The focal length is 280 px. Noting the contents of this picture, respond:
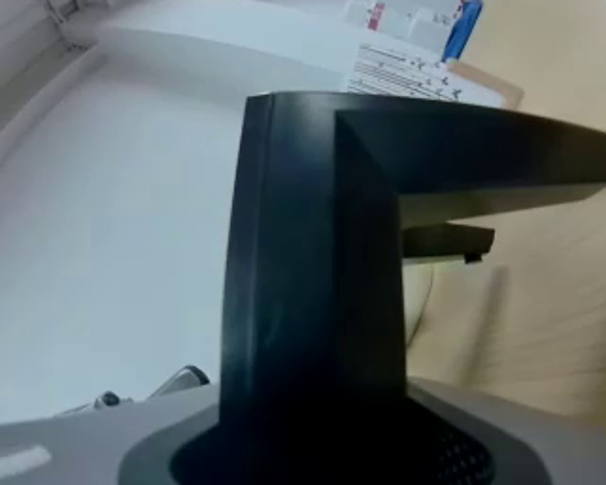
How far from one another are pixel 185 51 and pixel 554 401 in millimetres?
1671

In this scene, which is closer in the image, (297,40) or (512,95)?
(512,95)

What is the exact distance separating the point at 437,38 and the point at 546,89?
171.4 cm

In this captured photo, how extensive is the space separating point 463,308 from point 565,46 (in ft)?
0.659

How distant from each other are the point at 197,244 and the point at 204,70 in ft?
3.047

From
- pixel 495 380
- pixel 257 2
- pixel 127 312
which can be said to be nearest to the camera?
pixel 495 380

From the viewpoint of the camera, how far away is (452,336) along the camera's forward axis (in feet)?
0.593

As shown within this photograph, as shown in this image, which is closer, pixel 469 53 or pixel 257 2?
pixel 469 53

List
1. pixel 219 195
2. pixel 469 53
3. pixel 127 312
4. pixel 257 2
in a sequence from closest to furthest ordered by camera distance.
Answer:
pixel 469 53 → pixel 127 312 → pixel 219 195 → pixel 257 2

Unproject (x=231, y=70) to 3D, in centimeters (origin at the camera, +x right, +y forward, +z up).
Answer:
(-36.3, 123.9, 82.1)

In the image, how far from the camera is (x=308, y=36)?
1157 mm

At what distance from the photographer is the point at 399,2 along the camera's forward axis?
6.466 feet

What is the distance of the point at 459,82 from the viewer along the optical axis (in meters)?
0.178

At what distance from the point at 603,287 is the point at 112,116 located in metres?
1.717

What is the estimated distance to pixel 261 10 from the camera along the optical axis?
4.136 feet

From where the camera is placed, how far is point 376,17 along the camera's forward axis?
4.543 ft

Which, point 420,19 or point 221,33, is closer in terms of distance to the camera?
point 221,33

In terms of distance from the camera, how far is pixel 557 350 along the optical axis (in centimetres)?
8.8

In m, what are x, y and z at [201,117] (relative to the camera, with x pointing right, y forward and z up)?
(-0.486, 1.244, 0.575)

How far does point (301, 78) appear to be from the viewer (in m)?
1.148

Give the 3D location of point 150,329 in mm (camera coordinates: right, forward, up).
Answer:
(-502, 870, -282)

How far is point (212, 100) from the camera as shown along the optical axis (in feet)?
4.238

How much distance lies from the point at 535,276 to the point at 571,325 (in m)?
0.039
